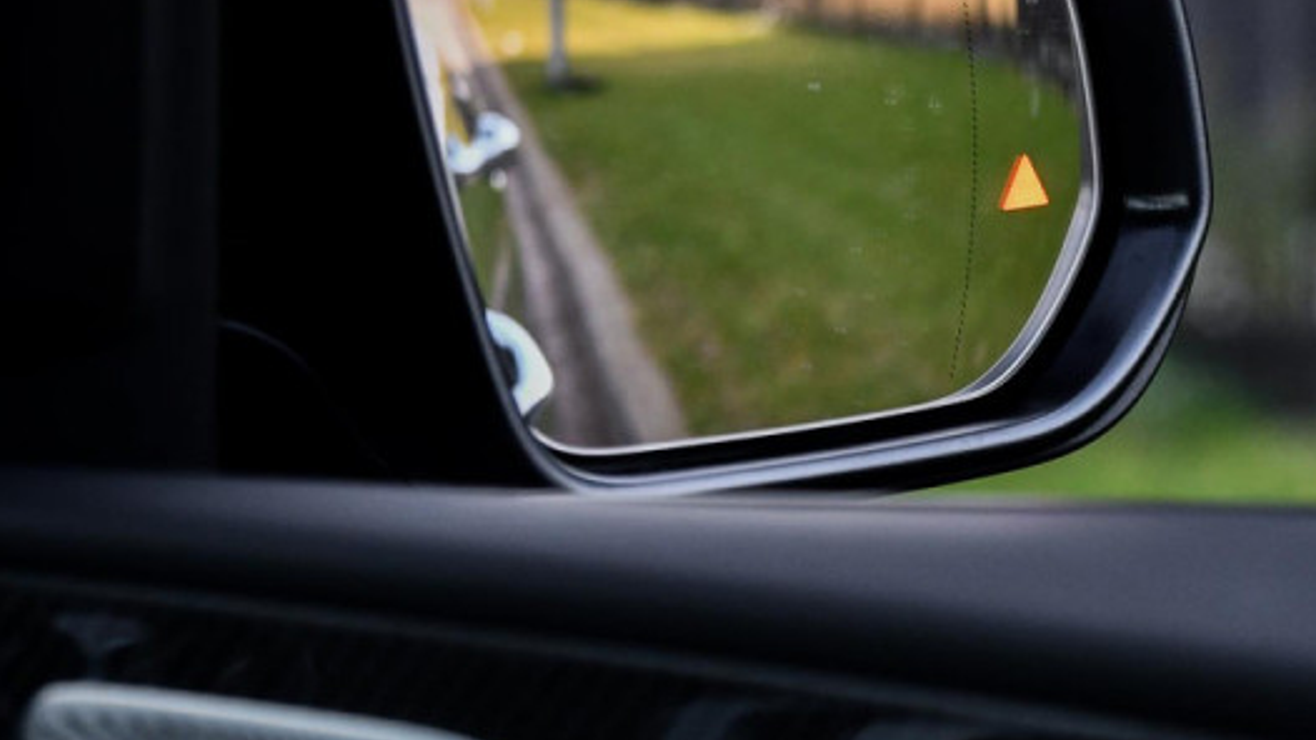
Prompt: I'd like the distance from the camera to the mirror glass. (Unit: millimeters) A rough figure will do. Number only.
Response: 873

Prompt: How far away from the viewer does the black mirror housing sit, in millimeters? A rough figure will do. Number only.
Response: 826

